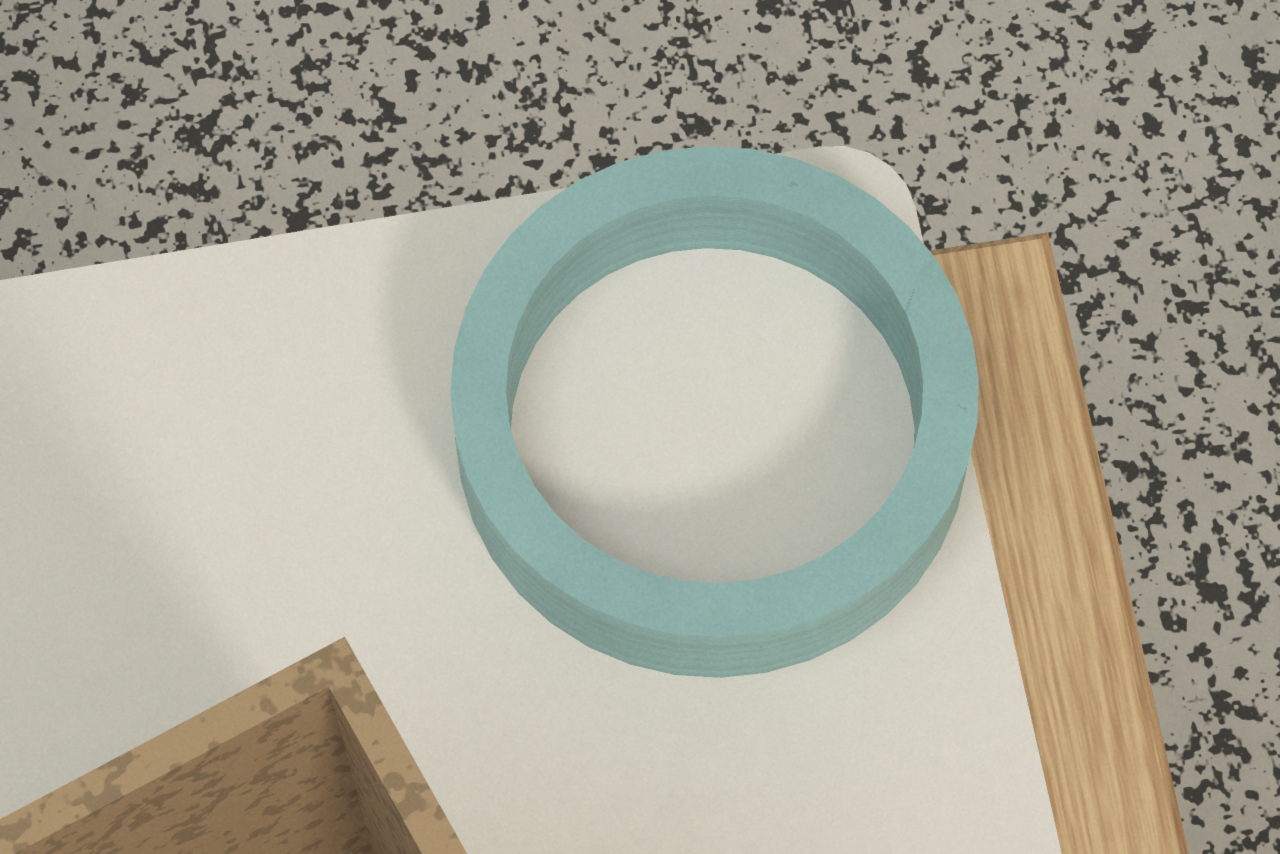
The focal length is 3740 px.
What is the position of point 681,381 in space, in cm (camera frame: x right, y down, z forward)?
(0.8, -0.9, 70.7)

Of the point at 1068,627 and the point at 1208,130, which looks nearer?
the point at 1068,627

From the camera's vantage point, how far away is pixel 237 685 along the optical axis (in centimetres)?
68.6

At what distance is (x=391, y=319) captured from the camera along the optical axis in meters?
0.71

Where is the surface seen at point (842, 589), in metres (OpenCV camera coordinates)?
(0.036, 0.029, 0.667)

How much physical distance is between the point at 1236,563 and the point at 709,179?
1003 millimetres

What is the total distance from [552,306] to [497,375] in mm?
29

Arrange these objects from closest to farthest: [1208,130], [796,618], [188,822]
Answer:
[188,822]
[796,618]
[1208,130]

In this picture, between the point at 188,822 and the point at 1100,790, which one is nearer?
the point at 188,822

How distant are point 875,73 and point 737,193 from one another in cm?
106.5

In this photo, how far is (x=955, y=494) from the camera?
0.68m

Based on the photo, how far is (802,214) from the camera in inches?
27.30

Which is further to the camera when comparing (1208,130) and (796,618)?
(1208,130)

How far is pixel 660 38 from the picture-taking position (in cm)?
175.6

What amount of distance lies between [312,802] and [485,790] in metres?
0.13

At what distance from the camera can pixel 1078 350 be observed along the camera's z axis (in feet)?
5.57

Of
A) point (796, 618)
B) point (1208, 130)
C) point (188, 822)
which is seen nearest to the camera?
point (188, 822)

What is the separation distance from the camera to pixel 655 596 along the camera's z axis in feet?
2.19

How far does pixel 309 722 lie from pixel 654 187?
204 millimetres

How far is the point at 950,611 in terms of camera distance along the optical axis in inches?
27.19

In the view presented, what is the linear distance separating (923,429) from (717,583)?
4.8 centimetres

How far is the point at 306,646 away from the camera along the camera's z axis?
0.69 m

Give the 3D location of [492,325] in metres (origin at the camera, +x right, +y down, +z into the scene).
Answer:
(-0.027, -0.019, 0.685)
